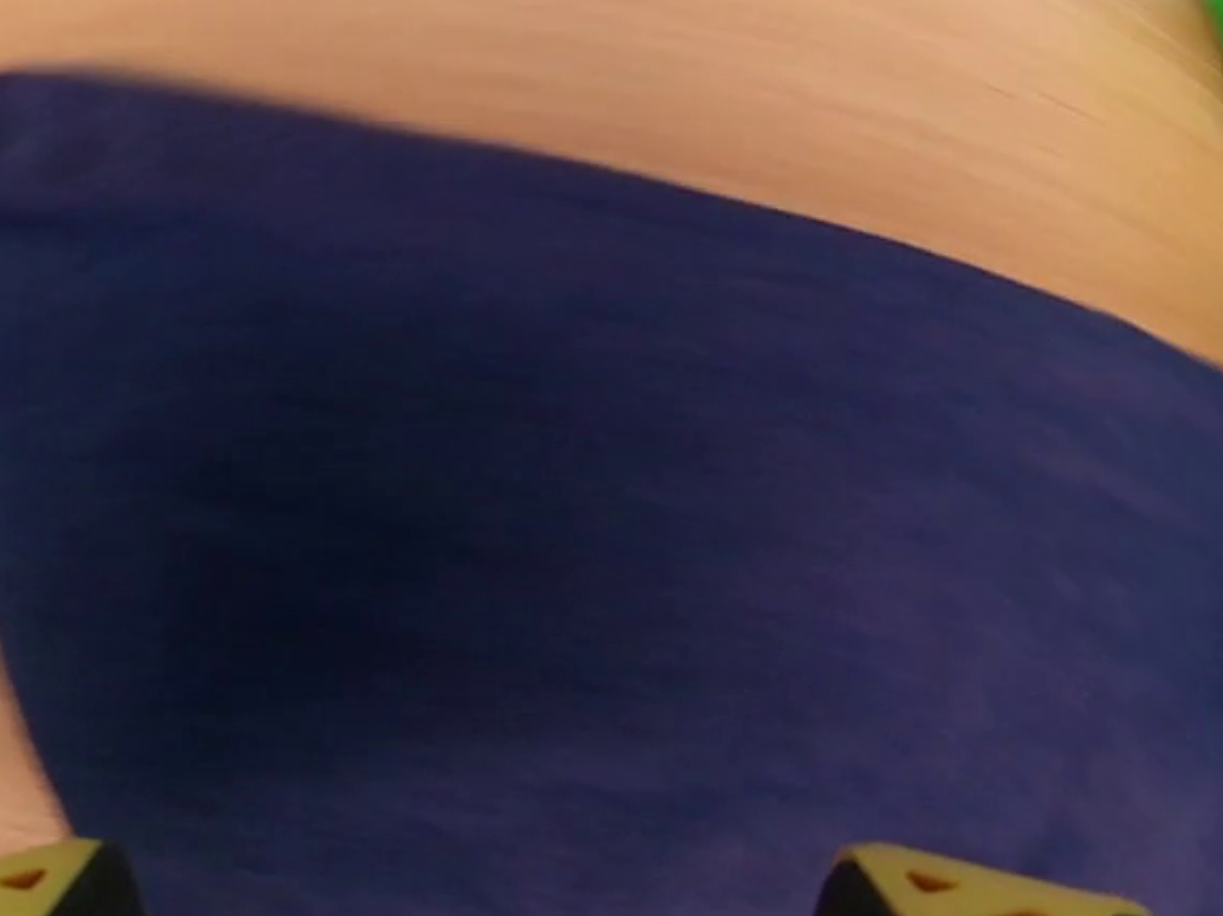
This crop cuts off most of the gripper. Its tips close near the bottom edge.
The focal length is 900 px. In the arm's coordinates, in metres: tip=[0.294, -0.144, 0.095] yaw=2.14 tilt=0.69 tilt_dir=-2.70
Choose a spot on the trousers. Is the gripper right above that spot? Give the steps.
Trousers: at (584, 563)
Spot straight below the gripper: (451, 792)
Gap right in the picture ≈ 0.028 m
Gap up in the picture ≈ 0.048 m
Picture right, in the arm's axes = (cos(yaw), sin(yaw)) = (cos(2.14), sin(2.14)) = (-0.539, 0.842)
Picture up, in the arm's axes = (-sin(yaw), cos(yaw)) = (-0.842, -0.539)
Move = gap right × picture right + gap up × picture up = 0.028 × (-0.539, 0.842) + 0.048 × (-0.842, -0.539) = (-0.056, -0.002) m
Goal = tip + move = (0.294, -0.144) + (-0.056, -0.002) = (0.238, -0.146) m
Length of the move = √((-0.056)² + (-0.002)²) = 0.056 m
Lined up (within 0.02 m)? 0.056 ≥ 0.02, so no
